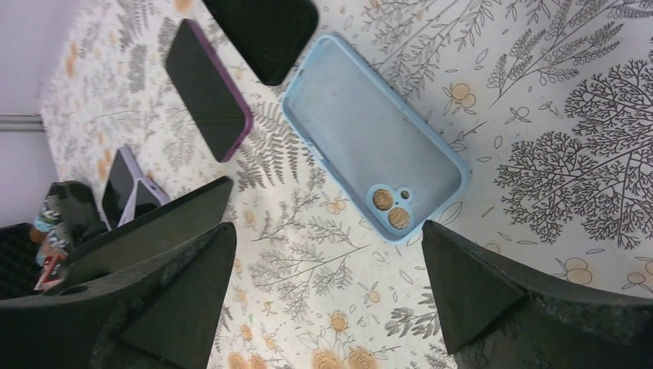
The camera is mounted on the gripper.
- how much left or right till im lined up with the light blue case @ (397,169)
Reply in plain English.
- Close to 0.047 m right.
- How far is the slim black phone @ (214,101) laterally from where the fingertips are? Reply in plain English.
- Best guess: 0.115 m left.
- How far in front of the end effector tip, along its axis, is the slim black phone @ (214,101)? Reply in plain English.
- 0.198 m from the fingertips.
- How far ahead, along the approach direction, is the light blue case @ (397,169) from the gripper fingers? Reply in plain English.
- Around 0.075 m forward.
